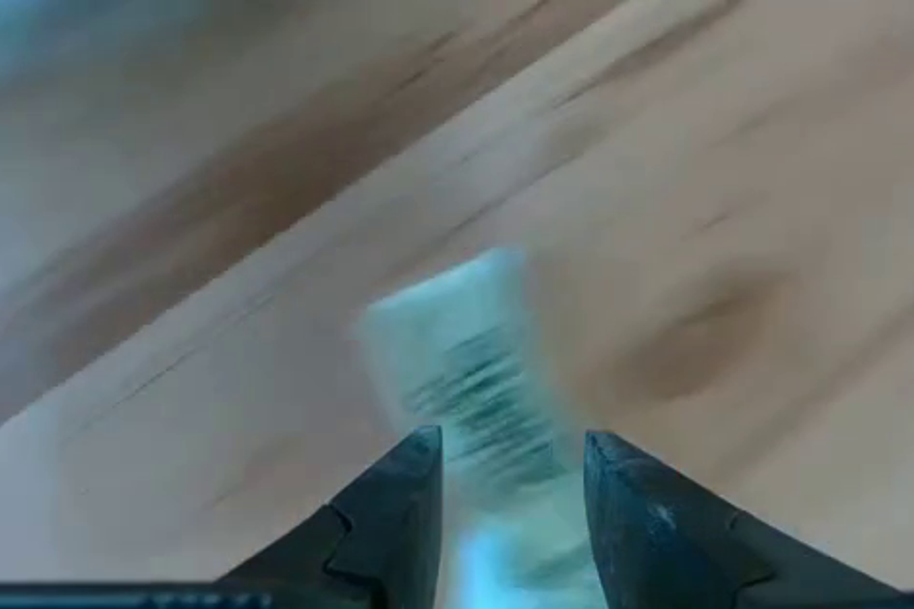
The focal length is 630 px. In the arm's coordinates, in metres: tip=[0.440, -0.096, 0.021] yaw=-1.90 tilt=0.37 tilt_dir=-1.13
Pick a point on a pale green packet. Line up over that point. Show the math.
Pale green packet: pixel (457, 370)
Where the gripper would land: (501, 448)
Offset right in the picture ≈ -0.008 m
Offset up in the picture ≈ 0.015 m
Picture right, in the arm's axes = (cos(yaw), sin(yaw)) = (cos(-1.90), sin(-1.90)) = (-0.323, -0.946)
Picture up, in the arm's axes = (-sin(yaw), cos(yaw)) = (0.946, -0.323)
Move = offset right × picture right + offset up × picture up = -0.008 × (-0.323, -0.946) + 0.015 × (0.946, -0.323) = (0.017, 0.003) m
New position = tip + move = (0.440, -0.096) + (0.017, 0.003) = (0.457, -0.093) m
Length of the move = √(0.017² + 0.003²) = 0.017 m
Lined up to begin with (within 0.02 m)? 0.017 < 0.02, so yes
